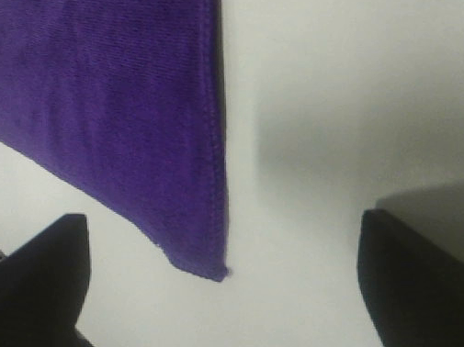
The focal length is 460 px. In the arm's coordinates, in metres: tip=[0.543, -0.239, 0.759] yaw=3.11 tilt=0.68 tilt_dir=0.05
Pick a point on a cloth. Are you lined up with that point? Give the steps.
Cloth: at (73, 27)
Going straight down, the gripper lands at: (276, 203)
Offset right in the picture ≈ -0.117 m
Offset up in the picture ≈ 0.034 m
Picture right, in the arm's axes = (cos(yaw), sin(yaw)) = (cos(3.11), sin(3.11)) = (-1.000, 0.032)
Picture up, in the arm's axes = (-sin(yaw), cos(yaw)) = (-0.032, -1.000)
Move = offset right × picture right + offset up × picture up = -0.117 × (-1.000, 0.032) + 0.034 × (-0.032, -1.000) = (0.116, -0.038) m
New position = tip + move = (0.543, -0.239) + (0.116, -0.038) = (0.659, -0.277) m
Distance to move = √(0.116² + (-0.038)²) = 0.122 m
Lined up (within 0.02 m)? 0.122 ≥ 0.02, so no
